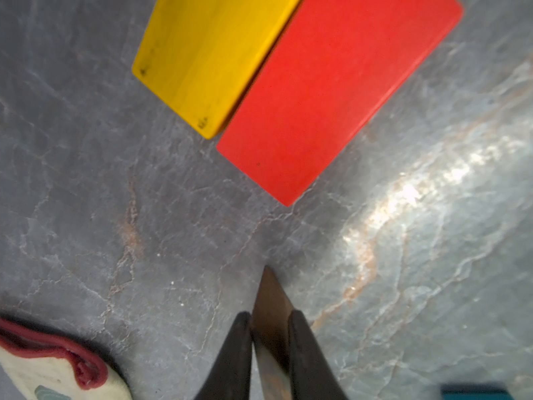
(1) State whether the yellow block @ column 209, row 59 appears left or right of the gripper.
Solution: Left.
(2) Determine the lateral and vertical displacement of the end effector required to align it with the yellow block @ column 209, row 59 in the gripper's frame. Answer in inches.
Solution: Left: 0.6 inches / up: 3.6 inches.
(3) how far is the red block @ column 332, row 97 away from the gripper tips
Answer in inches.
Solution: Approximately 3.3 inches.
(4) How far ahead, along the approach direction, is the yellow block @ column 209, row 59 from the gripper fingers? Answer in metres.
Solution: Approximately 0.006 metres.
